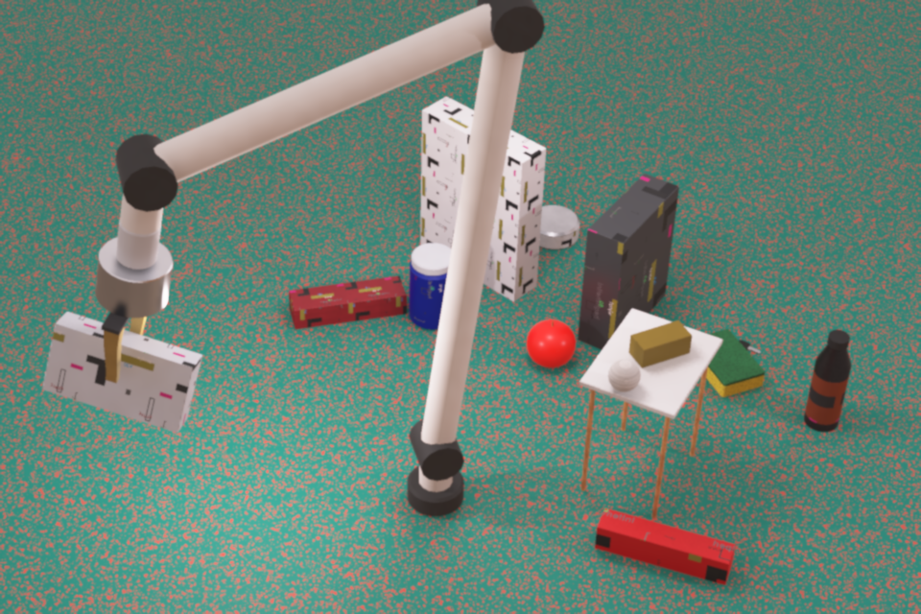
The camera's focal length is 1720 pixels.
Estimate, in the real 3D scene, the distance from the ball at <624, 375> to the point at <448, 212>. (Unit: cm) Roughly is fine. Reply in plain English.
Just about 61cm.
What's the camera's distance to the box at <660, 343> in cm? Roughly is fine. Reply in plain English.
It's about 229cm away.
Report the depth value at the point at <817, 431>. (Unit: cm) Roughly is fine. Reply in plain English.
About 252cm from the camera.
